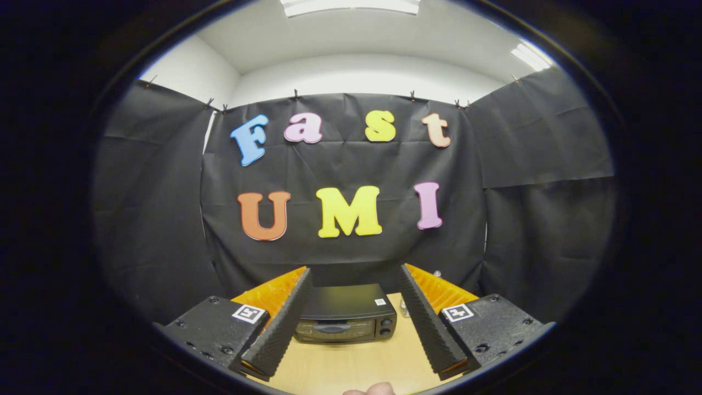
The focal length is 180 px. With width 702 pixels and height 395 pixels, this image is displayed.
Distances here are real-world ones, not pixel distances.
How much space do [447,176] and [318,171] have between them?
0.826 meters

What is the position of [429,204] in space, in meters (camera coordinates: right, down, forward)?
(0.458, 0.031, 1.036)

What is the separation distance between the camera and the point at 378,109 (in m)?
1.102

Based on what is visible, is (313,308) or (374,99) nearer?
(313,308)

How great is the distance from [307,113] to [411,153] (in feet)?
2.535

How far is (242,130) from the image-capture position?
3.205 ft

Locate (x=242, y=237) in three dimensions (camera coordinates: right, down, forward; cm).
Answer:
(-69.9, 26.2, 89.8)

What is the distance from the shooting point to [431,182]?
105.2cm

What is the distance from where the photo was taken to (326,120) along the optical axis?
1.060 meters

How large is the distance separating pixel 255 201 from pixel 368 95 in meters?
1.169

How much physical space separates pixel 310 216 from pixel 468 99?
1890 mm

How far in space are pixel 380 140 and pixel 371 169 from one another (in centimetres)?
23.8

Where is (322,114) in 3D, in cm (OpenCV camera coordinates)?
(-22.9, -67.4, 106.5)

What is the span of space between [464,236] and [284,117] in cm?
156.0

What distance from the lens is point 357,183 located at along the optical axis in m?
1.036

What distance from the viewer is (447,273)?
0.998 m

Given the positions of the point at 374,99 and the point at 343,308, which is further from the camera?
the point at 374,99

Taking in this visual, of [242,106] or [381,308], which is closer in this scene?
[381,308]

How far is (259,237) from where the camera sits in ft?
3.010

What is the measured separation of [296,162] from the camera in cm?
100.8

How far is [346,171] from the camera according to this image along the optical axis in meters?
1.033
